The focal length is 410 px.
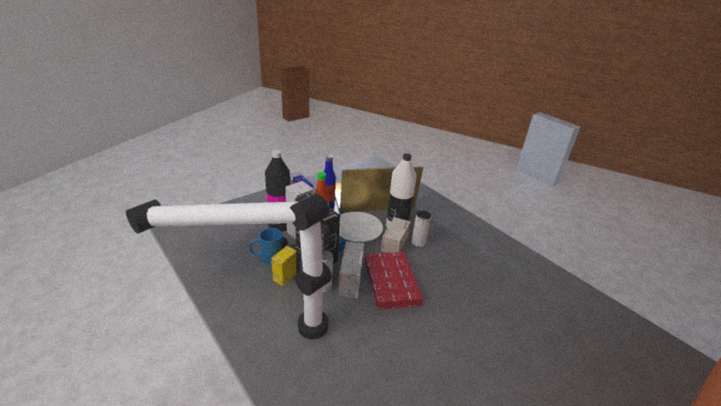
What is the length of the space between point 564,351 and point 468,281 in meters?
0.34

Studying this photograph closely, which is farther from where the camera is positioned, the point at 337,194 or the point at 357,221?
the point at 337,194

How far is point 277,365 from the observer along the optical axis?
42.20 inches

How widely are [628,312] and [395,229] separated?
0.79 metres

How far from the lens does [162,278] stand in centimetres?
232.7

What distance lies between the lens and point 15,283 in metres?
2.22

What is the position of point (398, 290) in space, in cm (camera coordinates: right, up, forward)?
(11.9, -27.3, 128.3)

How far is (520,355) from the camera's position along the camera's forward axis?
114.9 cm

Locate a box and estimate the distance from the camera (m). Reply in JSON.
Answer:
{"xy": [395, 235], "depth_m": 1.454}

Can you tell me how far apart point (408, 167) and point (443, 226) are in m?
0.33

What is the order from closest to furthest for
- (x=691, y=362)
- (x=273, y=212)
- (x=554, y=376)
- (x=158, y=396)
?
(x=273, y=212) → (x=554, y=376) → (x=691, y=362) → (x=158, y=396)

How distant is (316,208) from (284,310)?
0.43 metres

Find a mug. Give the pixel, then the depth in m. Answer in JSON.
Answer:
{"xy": [268, 246], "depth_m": 1.343}

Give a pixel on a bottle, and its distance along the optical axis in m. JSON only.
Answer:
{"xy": [401, 190], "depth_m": 1.483}

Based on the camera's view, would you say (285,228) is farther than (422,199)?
No

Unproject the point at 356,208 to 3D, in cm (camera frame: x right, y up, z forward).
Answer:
(-1.8, -2.1, 167.2)

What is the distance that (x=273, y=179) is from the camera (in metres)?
1.42

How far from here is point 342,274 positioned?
4.060 feet

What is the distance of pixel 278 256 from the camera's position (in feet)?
4.20

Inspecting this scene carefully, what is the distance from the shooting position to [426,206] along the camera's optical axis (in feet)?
5.76
